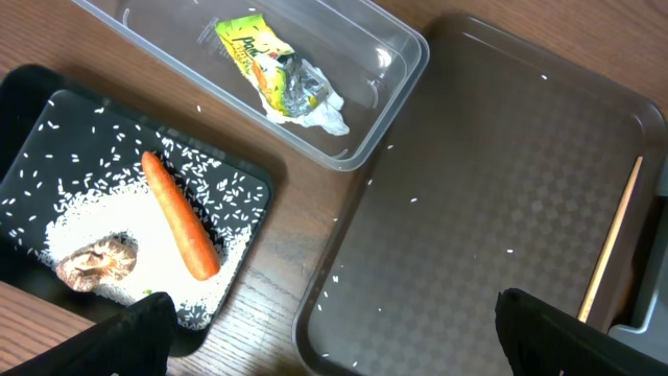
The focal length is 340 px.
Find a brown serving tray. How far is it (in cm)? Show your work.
Pixel: (502, 202)
Endpoints: (366, 181), (619, 298)
Size in the image = sqrt((619 - 366)^2 + (298 - 181)^2) = 279 px
Physical size ≈ 29.5 cm
Distance = focal length * physical size / size in the image = 340 * 29.5 / 279 = 35.9 cm
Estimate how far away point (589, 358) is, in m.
0.063
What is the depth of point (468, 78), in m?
0.376
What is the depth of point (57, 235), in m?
0.336
